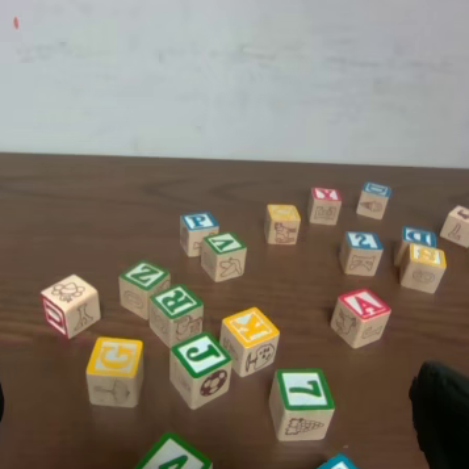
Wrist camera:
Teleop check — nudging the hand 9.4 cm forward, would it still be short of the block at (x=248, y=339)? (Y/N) Y
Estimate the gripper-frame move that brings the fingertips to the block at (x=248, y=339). It's 3.0 cm to the right, 11.5 cm down and 15.5 cm forward.
